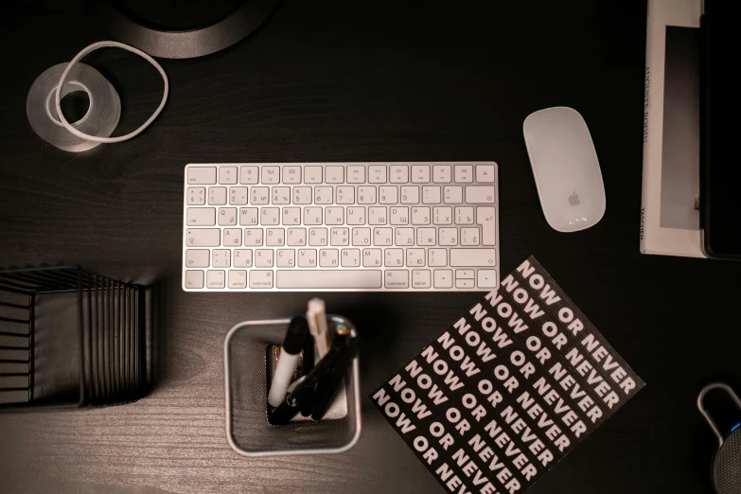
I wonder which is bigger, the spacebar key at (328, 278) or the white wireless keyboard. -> white wireless keyboard
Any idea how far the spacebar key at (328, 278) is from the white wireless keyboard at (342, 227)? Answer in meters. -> 0.046
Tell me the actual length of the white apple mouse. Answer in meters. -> 0.111
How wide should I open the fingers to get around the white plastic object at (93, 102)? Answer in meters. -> 0.090
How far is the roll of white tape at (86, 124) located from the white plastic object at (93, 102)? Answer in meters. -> 0.021
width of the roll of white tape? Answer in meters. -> 0.078
